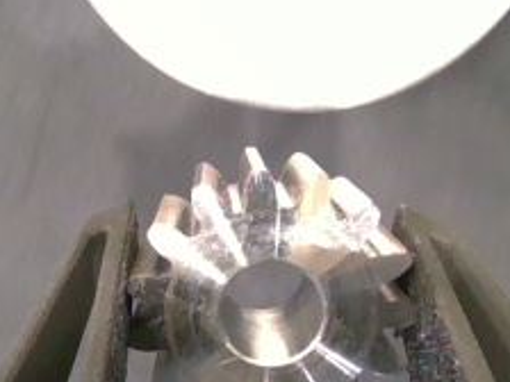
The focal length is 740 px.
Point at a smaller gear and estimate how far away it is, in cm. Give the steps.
Pixel: (265, 321)
Endpoints: (157, 260), (385, 332)
Size in pixels = √((385 − 157)² + (332 − 260)²) = 239 px
True size ≈ 3.4 cm
Distance = focal length × true size ÷ size in pixels = 740 × 3.4 ÷ 239 = 10.5 cm
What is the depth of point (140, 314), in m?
0.108
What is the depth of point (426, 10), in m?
0.199
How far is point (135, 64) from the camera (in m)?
0.204
